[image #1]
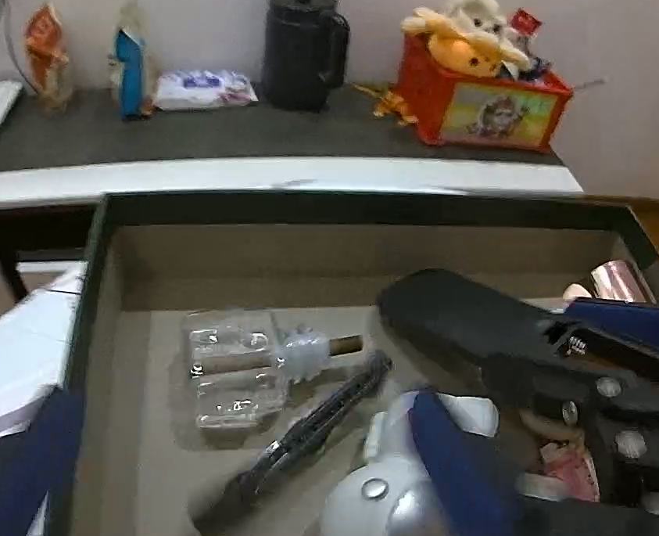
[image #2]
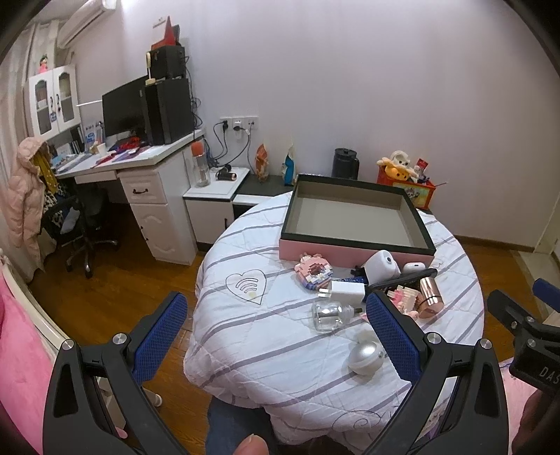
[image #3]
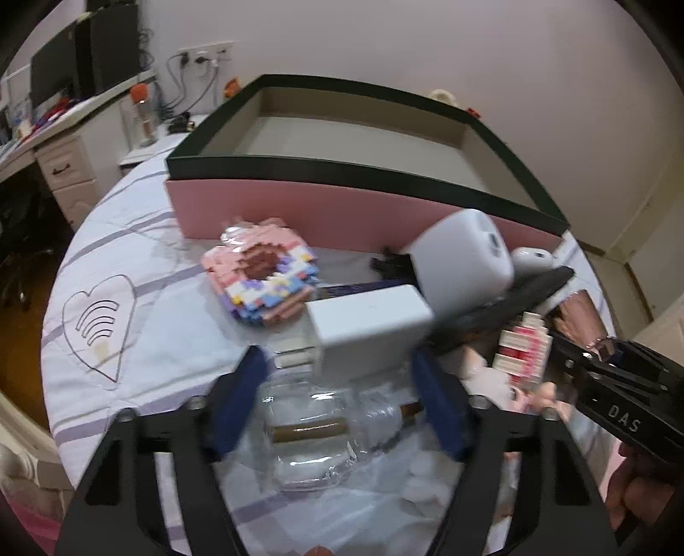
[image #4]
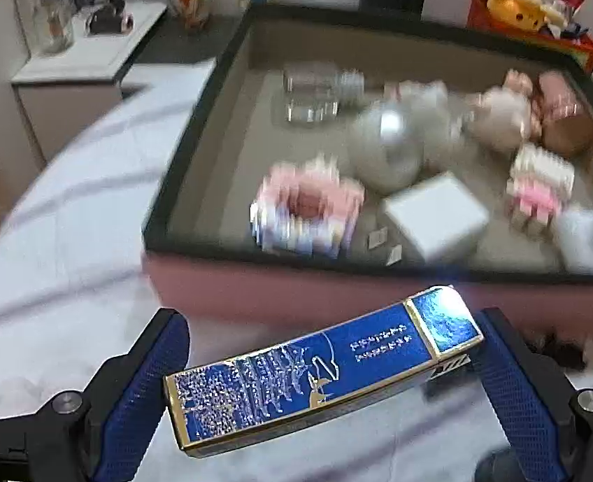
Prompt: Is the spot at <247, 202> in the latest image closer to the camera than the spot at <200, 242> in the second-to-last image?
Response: no

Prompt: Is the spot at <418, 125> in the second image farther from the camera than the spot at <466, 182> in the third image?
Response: yes

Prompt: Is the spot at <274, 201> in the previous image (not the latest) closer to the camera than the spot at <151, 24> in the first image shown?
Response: yes

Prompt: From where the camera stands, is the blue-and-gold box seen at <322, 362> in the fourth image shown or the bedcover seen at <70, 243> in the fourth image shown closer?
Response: the blue-and-gold box

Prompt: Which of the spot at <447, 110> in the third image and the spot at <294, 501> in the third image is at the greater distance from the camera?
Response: the spot at <447, 110> in the third image

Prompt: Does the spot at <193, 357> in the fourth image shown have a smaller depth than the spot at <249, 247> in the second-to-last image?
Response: no

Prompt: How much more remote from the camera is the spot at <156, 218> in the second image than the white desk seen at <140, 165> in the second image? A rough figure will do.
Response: 9 inches

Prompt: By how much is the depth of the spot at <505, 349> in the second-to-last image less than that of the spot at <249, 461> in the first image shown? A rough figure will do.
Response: 3 inches

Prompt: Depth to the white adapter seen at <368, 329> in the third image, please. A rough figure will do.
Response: 4 inches

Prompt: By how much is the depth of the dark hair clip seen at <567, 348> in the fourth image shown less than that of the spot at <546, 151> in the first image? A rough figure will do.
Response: 32 inches

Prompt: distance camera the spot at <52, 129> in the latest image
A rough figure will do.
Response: 37 inches

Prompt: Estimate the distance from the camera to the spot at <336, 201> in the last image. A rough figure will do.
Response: 8 inches

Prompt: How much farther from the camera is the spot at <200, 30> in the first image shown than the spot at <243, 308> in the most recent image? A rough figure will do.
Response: 27 inches

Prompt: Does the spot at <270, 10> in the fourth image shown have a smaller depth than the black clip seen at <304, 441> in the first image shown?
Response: no

